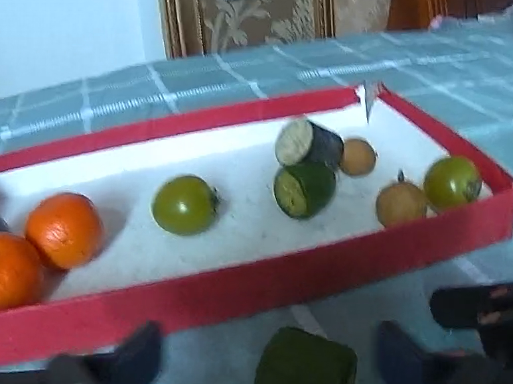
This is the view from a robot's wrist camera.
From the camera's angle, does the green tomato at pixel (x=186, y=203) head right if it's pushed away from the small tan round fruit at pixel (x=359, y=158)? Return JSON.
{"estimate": "no"}
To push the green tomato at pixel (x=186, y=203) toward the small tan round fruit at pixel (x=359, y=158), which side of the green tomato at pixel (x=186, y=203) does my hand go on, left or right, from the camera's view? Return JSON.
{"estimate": "left"}
